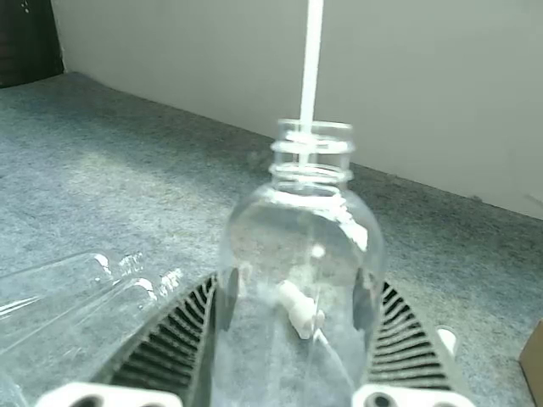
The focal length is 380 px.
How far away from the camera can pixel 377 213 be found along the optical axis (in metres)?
0.392

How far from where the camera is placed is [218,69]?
519 mm

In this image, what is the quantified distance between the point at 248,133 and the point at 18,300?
34.0cm

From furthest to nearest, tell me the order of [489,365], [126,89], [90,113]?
1. [126,89]
2. [90,113]
3. [489,365]

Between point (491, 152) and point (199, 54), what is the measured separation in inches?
15.12

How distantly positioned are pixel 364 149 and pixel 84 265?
0.330 meters

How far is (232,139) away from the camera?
20.08 inches

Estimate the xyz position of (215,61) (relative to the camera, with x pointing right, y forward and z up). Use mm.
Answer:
(-88, 516, 192)

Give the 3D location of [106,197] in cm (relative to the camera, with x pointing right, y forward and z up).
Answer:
(-17.1, 37.6, 0.7)

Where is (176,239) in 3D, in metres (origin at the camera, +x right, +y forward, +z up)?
(-0.091, 0.332, -0.031)

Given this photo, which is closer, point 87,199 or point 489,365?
point 489,365

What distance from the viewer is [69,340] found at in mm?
242

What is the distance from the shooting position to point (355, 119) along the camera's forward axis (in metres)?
0.460

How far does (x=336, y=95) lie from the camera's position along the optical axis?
457mm

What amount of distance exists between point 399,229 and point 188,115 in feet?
1.158

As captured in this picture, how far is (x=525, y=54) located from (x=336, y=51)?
185 mm

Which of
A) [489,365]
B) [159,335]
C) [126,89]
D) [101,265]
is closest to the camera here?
[159,335]

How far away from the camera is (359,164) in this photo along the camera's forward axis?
1.585ft

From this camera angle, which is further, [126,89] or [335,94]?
[126,89]

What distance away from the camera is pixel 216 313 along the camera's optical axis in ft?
0.350

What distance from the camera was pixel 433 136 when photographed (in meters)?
0.426

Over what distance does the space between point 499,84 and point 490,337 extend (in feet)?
0.798
